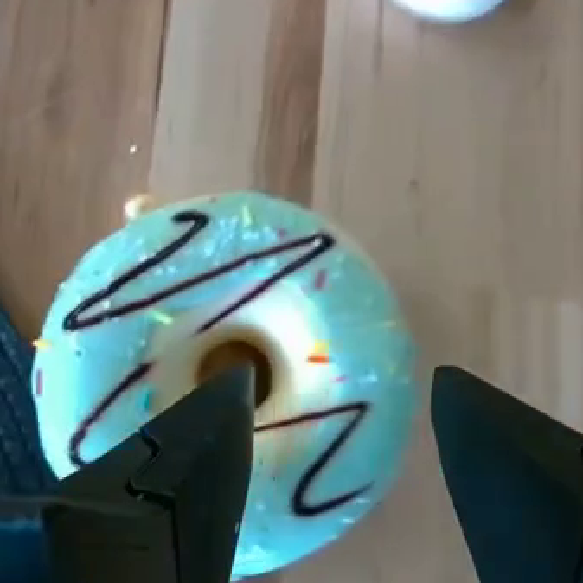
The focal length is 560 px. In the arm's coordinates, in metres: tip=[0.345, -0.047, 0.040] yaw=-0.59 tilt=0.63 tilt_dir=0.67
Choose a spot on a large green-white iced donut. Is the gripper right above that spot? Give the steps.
Large green-white iced donut: at (225, 281)
Going straight down, the gripper lands at: (309, 406)
Offset right in the picture ≈ -0.025 m
Offset up in the picture ≈ 0.022 m
Picture right, in the arm's axes = (cos(yaw), sin(yaw)) = (cos(-0.59), sin(-0.59)) = (0.831, -0.556)
Picture up, in the arm's axes = (-sin(yaw), cos(yaw)) = (0.556, 0.831)
Move = offset right · picture right + offset up · picture up = -0.025 · (0.831, -0.556) + 0.022 · (0.556, 0.831) = (-0.009, 0.032) m
New position = tip + move = (0.345, -0.047) + (-0.009, 0.032) = (0.336, -0.015) m
Length of the move = √((-0.009)² + 0.032²) = 0.033 m
Lined up (within 0.02 m)? 0.033 ≥ 0.02, so no
